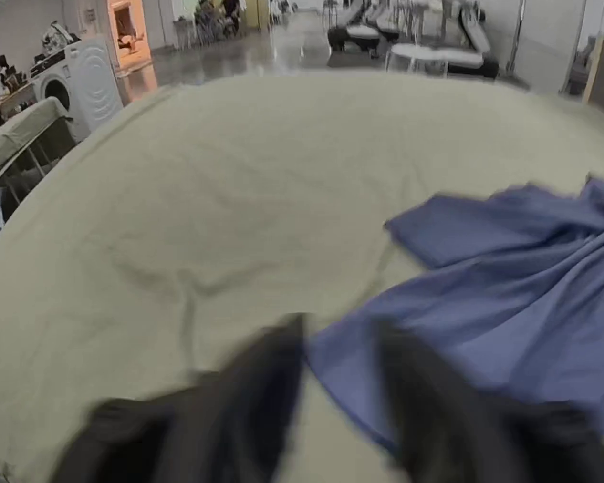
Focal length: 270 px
- sensor-to-spot at pixel (126, 340) distance: 220 mm.
- distance from camera to the spot at pixel (162, 105): 679 mm.
- closer one (the spot at pixel (361, 308), the spot at pixel (374, 414)): The spot at pixel (374, 414).
